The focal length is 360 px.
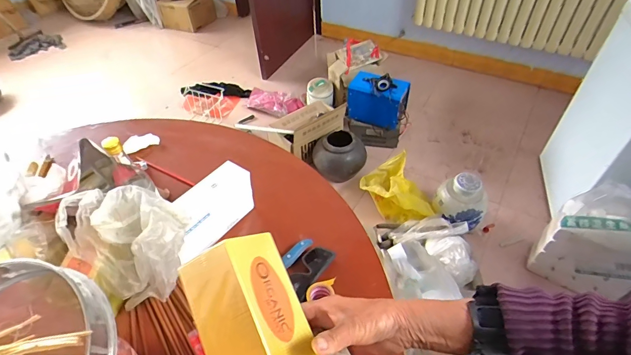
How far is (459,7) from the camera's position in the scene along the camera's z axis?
7.613ft

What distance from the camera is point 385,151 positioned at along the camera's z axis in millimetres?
2068

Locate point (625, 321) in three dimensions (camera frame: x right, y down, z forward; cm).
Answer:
(26.2, 12.2, 30.3)

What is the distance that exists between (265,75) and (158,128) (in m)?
1.645

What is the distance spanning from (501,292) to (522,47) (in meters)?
2.389

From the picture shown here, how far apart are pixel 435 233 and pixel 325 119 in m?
0.780

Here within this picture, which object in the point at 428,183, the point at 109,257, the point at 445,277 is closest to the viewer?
the point at 109,257

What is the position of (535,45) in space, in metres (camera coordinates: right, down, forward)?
(1.385, -0.831, 2.254)

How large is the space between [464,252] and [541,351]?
113.3 cm

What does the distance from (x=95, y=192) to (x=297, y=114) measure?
1.429 m

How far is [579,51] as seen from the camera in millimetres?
2294

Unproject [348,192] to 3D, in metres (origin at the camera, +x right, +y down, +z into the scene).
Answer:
(0.176, 0.079, 1.908)

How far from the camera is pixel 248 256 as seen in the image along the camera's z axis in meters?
0.345

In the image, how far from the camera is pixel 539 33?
2206 mm

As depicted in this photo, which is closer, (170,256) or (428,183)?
(170,256)

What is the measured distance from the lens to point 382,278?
0.718 metres

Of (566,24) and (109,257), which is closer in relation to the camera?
(109,257)

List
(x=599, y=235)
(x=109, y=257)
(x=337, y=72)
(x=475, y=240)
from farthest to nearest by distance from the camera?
(x=337, y=72) > (x=475, y=240) > (x=599, y=235) > (x=109, y=257)

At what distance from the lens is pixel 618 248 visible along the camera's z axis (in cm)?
120.0

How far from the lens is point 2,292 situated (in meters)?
0.597

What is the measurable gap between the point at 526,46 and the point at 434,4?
0.640 m

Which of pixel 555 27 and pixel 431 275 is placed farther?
pixel 555 27

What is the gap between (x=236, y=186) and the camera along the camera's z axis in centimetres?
77.2
